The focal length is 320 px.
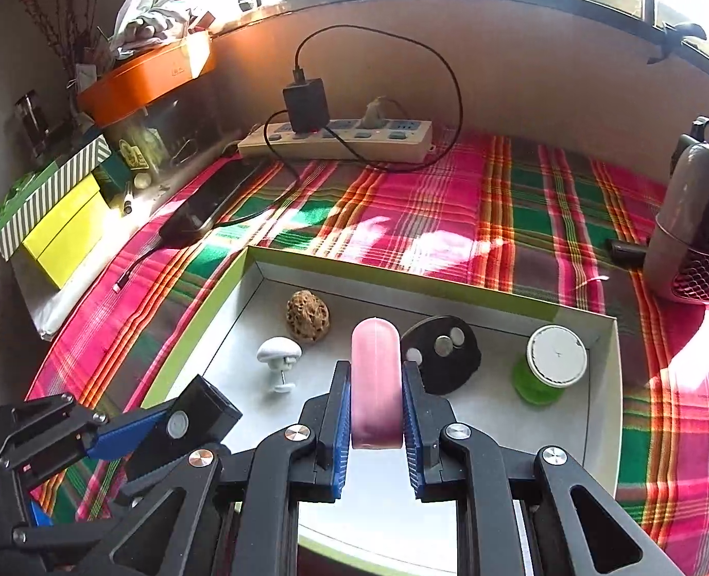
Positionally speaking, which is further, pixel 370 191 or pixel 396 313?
pixel 370 191

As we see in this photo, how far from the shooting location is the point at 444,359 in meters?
0.15

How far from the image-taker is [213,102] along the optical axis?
461 mm

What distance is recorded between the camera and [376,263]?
0.766ft

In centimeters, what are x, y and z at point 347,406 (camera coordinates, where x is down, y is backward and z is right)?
(3.9, -9.9, -0.2)

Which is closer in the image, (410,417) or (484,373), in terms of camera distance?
(410,417)

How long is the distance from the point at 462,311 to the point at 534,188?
193mm

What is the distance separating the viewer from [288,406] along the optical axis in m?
0.17

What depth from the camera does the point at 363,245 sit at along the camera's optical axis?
24.8cm

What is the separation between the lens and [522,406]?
0.15 meters

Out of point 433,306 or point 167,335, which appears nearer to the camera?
point 433,306

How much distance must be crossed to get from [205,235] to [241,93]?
13.28 inches

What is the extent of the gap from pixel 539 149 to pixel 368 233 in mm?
276

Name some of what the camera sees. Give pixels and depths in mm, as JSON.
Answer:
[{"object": "plaid cloth", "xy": [530, 194], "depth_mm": 270}, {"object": "brown walnut", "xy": [307, 316], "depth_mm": 176}, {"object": "pink capsule-shaped case", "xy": [376, 384], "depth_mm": 106}, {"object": "power strip", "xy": [383, 148], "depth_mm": 324}, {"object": "white mushroom-shaped knob", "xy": [278, 359], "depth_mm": 171}]

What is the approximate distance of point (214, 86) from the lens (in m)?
0.44

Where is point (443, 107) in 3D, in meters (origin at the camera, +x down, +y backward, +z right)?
(-0.248, -0.370, 0.118)

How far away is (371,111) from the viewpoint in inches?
13.42

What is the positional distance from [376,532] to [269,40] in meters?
0.59
